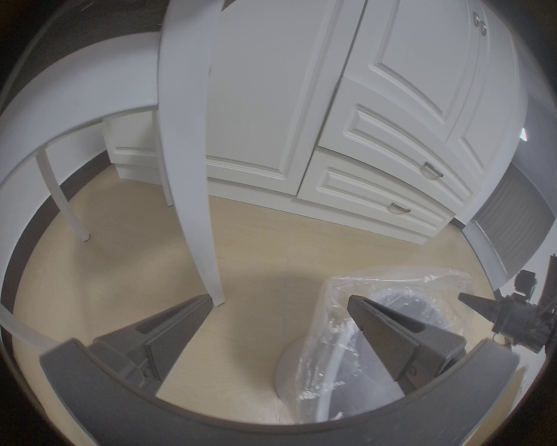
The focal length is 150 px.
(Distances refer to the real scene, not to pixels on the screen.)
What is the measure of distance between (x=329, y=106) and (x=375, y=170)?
0.227 meters

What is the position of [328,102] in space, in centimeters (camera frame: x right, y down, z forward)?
(11.8, -28.4, 28.3)

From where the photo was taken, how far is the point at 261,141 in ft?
1.219

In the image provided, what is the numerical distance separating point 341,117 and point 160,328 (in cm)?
44.0

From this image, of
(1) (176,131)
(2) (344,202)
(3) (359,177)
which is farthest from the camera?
(2) (344,202)

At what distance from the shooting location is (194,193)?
0.095m

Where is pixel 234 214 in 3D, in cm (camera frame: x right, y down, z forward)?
(-14.8, -3.2, 49.3)

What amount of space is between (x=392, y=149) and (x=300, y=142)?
0.851 ft

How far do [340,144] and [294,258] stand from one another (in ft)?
1.101

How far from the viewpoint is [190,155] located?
7.6 cm

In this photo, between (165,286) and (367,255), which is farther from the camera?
(367,255)

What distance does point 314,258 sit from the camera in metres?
0.441

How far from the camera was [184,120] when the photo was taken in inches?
2.39

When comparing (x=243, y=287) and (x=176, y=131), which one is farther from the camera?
(x=243, y=287)

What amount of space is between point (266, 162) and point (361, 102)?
0.295 m

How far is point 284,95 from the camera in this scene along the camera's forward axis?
283 mm

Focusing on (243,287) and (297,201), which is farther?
(297,201)

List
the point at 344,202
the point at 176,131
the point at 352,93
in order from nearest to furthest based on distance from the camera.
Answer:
the point at 176,131, the point at 352,93, the point at 344,202

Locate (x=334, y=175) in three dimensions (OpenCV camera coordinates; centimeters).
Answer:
(16.8, -14.5, 42.3)

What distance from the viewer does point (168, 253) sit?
0.333 meters

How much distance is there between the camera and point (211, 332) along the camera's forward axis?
248 millimetres

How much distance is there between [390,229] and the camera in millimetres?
571

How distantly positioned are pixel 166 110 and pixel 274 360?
38.2 centimetres
